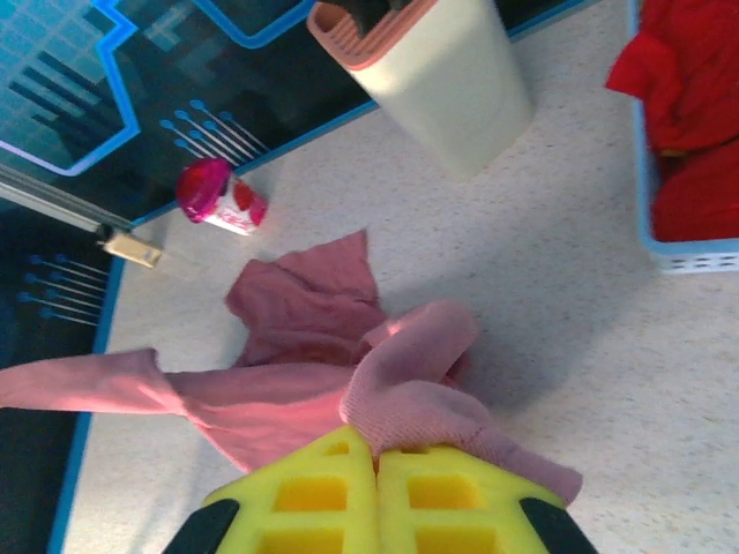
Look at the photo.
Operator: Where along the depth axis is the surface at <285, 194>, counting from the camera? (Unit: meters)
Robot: The surface at <285, 194> lies at roughly 0.679 m from the camera.
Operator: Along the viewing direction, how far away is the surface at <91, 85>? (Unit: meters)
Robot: The camera depth at the surface at <91, 85> is 0.633 m.
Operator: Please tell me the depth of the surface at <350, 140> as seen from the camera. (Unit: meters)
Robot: The distance between the lens and the surface at <350, 140> is 0.638 m.
